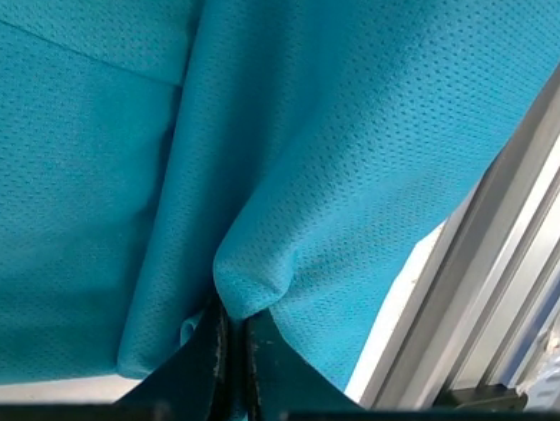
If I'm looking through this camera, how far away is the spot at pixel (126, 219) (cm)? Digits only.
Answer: 14.5
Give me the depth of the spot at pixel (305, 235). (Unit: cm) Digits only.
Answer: 12.3
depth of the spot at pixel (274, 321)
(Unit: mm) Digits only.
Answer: 125
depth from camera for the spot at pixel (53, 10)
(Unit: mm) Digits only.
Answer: 115
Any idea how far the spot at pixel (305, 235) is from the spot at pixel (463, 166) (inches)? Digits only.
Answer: 1.6
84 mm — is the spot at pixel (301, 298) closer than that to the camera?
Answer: no
